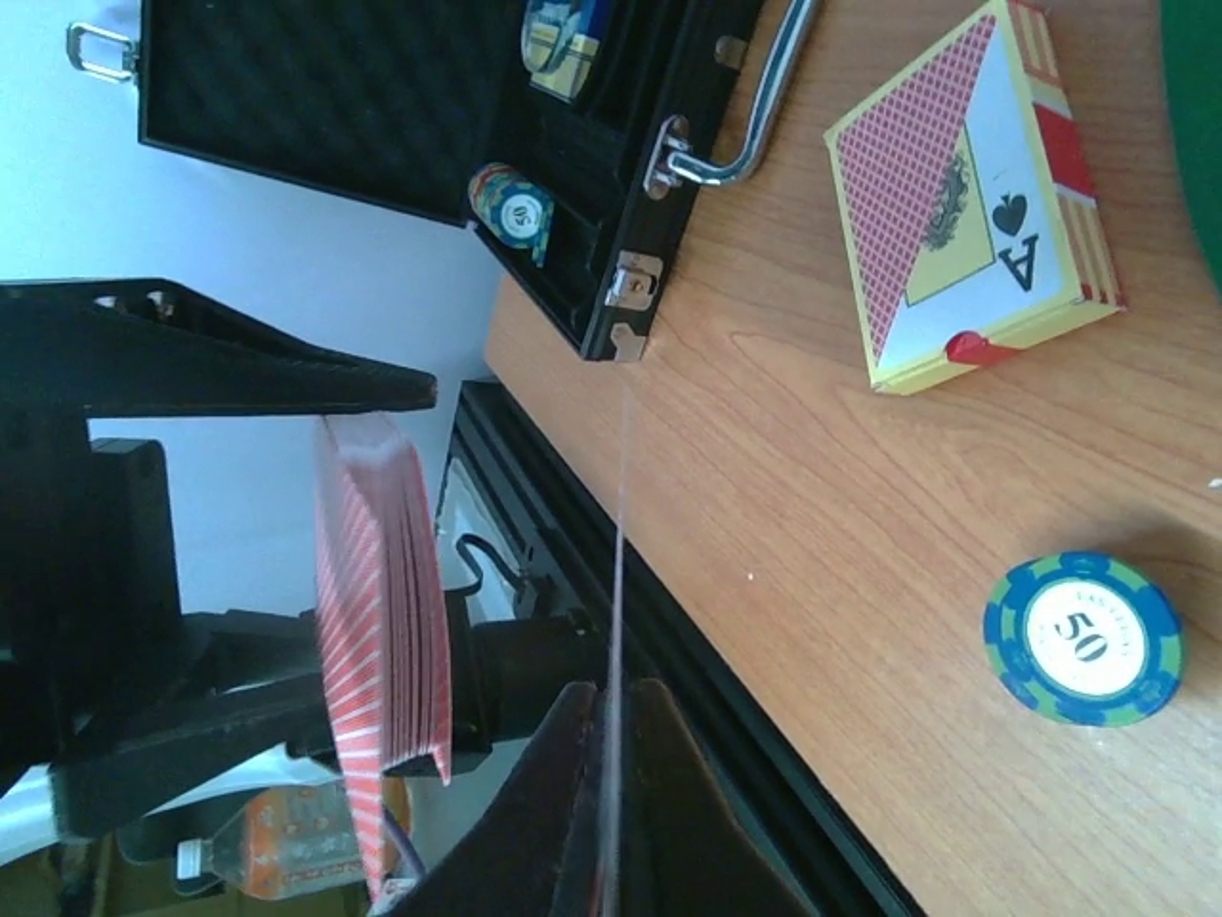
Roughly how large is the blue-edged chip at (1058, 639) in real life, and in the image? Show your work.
Physical span ≈ 4.5 cm
Opposite edges: (984, 639), (1180, 639)
Span in pixels = 1180 - 984 = 196 px
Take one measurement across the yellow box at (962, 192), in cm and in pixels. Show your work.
Physical span ≈ 6.7 cm
Opposite edges: (845, 226), (1084, 159)
Span in pixels = sqrt((1084 - 845)^2 + (226 - 159)^2) = 248 px
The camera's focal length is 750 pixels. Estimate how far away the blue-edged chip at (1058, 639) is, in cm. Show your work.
Depth = focal length * physical span / span in pixels = 750 * 4.5 / 196 = 17.2 cm
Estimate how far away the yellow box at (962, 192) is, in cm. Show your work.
Depth = focal length * physical span / span in pixels = 750 * 6.7 / 248 = 20.3 cm
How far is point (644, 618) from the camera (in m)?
0.379
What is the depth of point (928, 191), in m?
0.215
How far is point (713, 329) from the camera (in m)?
0.335
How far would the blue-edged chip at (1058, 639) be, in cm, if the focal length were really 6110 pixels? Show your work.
Depth = focal length * physical span / span in pixels = 6110 * 4.5 / 196 = 140.3 cm
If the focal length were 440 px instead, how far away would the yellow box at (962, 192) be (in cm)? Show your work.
Depth = focal length * physical span / span in pixels = 440 * 6.7 / 248 = 11.9 cm
